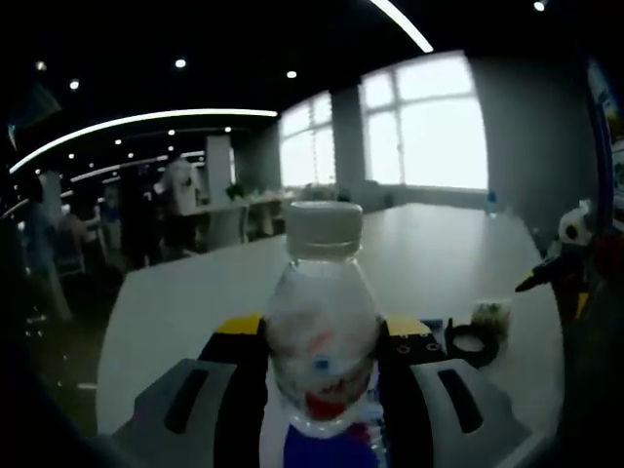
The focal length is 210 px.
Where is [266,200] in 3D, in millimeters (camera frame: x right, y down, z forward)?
(-834, -446, 3160)

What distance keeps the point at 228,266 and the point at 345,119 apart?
2.993 meters

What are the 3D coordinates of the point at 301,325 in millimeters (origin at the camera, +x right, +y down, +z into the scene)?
(-7, 40, 78)

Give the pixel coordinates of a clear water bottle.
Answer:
(323, 331)

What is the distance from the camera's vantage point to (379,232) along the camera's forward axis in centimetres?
100.9

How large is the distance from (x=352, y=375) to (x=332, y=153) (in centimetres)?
348.8

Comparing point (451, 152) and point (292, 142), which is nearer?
point (451, 152)

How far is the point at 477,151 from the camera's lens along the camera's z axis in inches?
65.62

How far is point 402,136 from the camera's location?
234.4 cm

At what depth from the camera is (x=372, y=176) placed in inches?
111.95

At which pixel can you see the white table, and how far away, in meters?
[186, 302], 0.434 meters

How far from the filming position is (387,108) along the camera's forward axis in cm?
237.8

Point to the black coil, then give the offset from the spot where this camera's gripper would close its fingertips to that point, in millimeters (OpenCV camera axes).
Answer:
[472, 339], offset (276, 149, 129)

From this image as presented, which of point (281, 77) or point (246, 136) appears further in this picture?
point (246, 136)

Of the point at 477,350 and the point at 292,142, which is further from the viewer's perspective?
the point at 292,142

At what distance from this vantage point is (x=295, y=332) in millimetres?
79

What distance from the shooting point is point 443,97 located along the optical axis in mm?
1758

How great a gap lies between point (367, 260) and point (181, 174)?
224.7cm

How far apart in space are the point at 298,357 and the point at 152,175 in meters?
3.123

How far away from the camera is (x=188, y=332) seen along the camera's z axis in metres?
0.323
